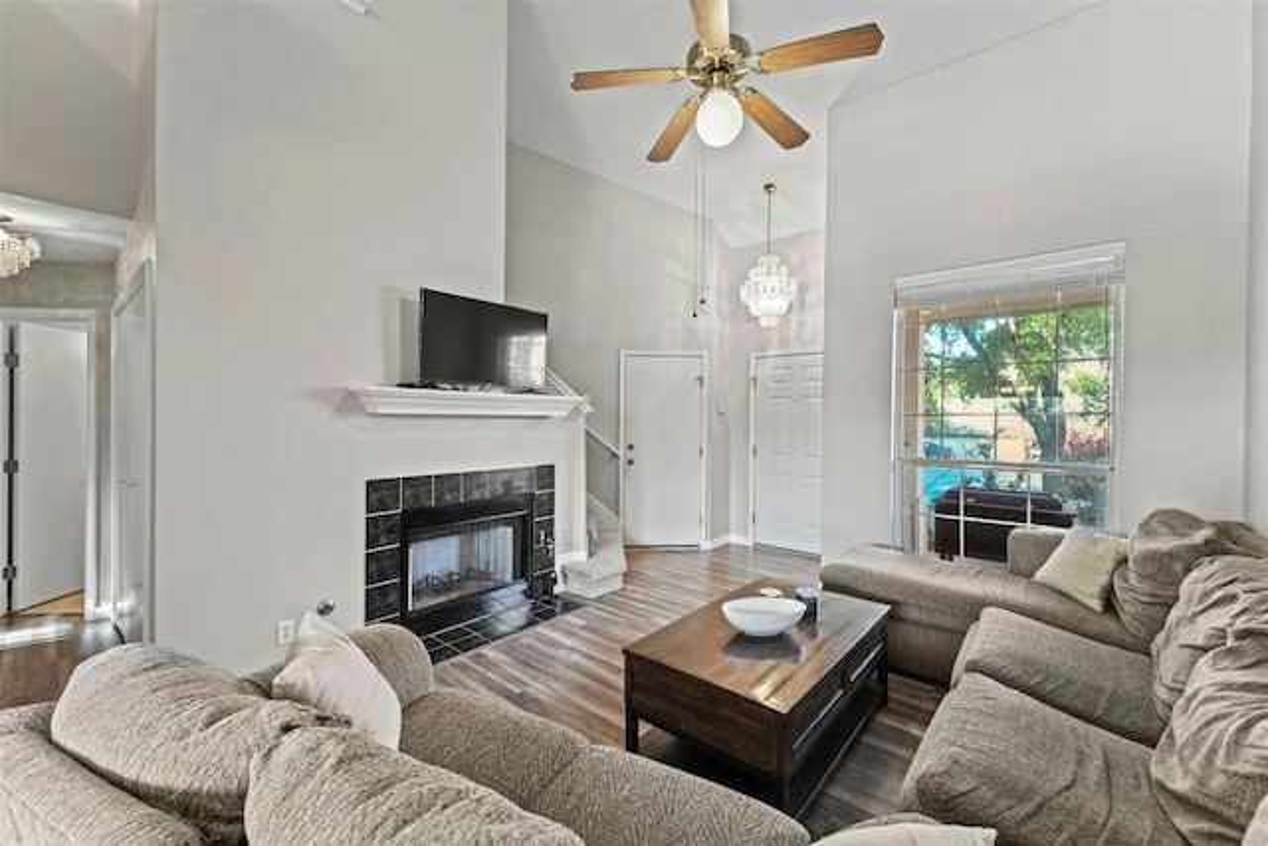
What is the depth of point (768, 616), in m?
2.08
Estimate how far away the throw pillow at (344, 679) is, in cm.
125.1
